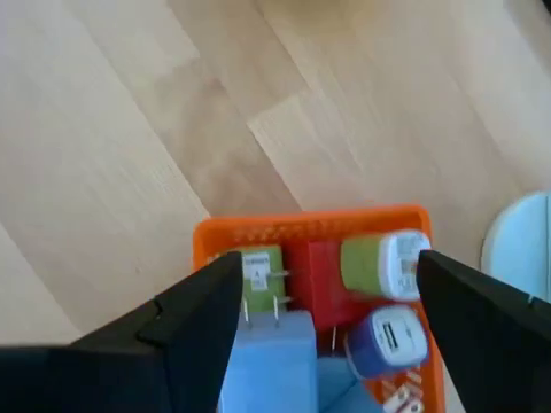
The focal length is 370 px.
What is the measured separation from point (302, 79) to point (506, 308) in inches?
7.71

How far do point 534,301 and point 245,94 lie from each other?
0.634ft

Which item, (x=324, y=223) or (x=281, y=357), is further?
(x=324, y=223)

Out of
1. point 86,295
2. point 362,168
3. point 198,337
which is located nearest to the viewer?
point 198,337

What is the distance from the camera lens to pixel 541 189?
0.26 meters

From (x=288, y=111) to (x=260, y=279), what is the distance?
0.348 ft

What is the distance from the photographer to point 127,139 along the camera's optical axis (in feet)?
0.71

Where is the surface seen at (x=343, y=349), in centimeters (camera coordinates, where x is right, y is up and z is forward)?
(3.6, -7.6, 19.5)

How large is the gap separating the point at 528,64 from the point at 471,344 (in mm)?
268

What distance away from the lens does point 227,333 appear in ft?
0.30

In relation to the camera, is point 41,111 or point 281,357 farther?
point 41,111

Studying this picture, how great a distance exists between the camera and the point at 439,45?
24.9cm

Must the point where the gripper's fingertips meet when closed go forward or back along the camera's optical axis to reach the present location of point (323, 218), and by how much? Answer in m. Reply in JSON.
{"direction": "forward", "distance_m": 0.063}

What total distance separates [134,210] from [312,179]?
4.14 inches

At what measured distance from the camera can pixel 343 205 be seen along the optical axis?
9.18 inches

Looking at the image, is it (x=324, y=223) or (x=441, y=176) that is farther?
(x=441, y=176)

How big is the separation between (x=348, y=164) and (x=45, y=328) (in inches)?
7.65

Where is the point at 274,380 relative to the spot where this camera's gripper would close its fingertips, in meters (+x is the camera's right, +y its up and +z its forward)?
(-0.018, -0.055, 0.049)

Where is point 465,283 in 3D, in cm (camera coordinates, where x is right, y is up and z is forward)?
(4.2, -1.7, 7.9)

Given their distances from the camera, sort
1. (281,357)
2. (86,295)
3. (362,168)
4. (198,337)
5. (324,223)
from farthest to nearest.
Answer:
(362,168) → (86,295) → (324,223) → (281,357) → (198,337)

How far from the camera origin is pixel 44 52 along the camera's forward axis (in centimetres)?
21.3

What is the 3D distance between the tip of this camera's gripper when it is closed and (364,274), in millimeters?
70

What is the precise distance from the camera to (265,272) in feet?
0.61

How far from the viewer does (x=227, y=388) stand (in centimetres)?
15.8

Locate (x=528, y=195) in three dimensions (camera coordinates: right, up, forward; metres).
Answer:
(0.175, 0.008, 0.245)

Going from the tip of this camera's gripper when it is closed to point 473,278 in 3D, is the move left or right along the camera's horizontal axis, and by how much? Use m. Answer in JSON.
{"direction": "right", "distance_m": 0.027}

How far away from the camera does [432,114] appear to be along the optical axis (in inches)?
9.66
